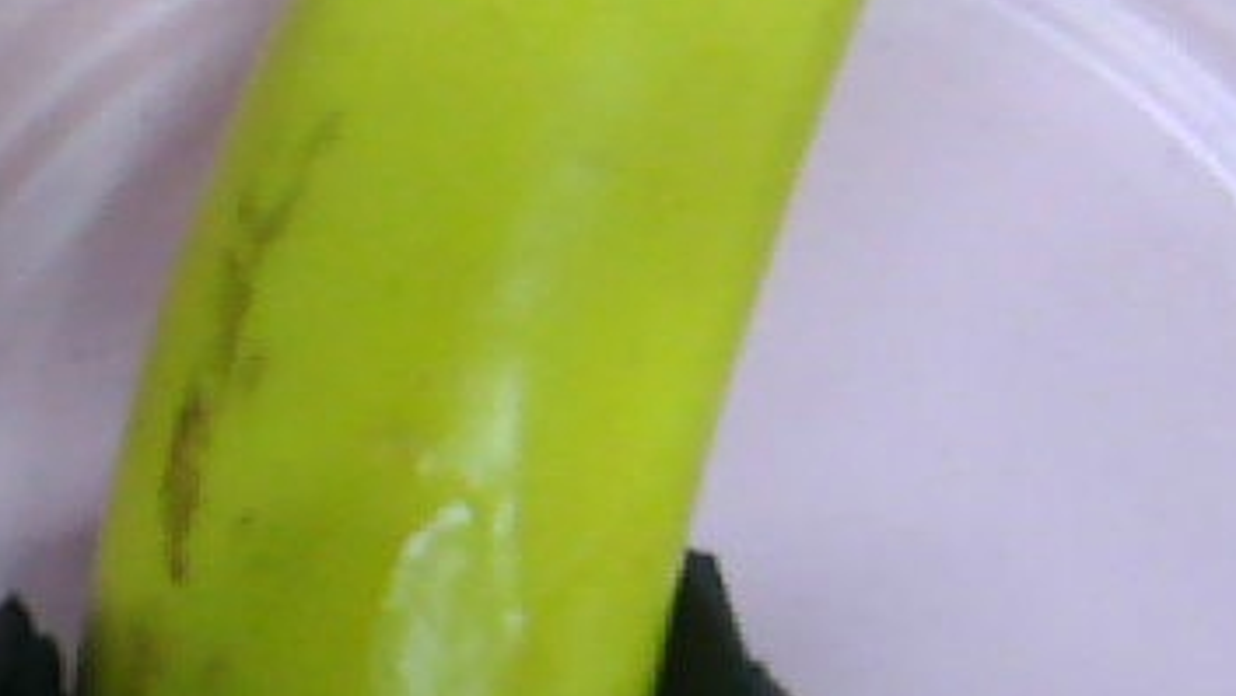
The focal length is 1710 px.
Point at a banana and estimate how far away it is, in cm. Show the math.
Pixel: (463, 299)
Edges: (149, 366), (697, 483)
Span in the image = √((697 − 149)² + (483 − 366)²) = 560 px
True span ≈ 3.8 cm
Depth = focal length × true span ÷ span in the image = 1710 × 3.8 ÷ 560 = 11.6 cm
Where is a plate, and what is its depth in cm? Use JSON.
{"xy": [1101, 501], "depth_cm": 15.9}
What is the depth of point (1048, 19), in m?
0.160
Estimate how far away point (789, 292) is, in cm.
15.7
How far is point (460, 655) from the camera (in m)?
0.105
